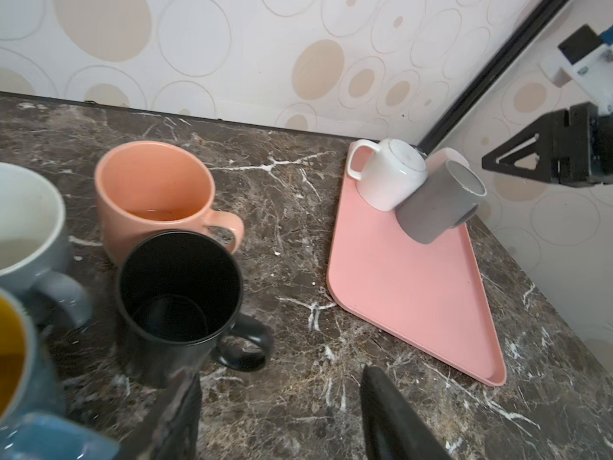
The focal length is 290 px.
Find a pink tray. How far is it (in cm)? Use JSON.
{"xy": [410, 286], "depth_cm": 42.4}
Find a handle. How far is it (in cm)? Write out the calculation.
Pixel: (55, 284)
Edges: (47, 271), (82, 325)
Apparent span = √((82 − 47)² + (325 − 271)²) = 64 px
Physical span ≈ 3.6 cm
Depth = focal length × physical span / apparent span = 290 × 3.6 / 64 = 16.3 cm
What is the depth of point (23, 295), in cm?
16.6
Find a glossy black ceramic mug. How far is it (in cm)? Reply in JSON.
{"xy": [179, 276], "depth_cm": 25.5}
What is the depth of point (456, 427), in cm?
31.8
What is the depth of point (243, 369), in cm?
24.7
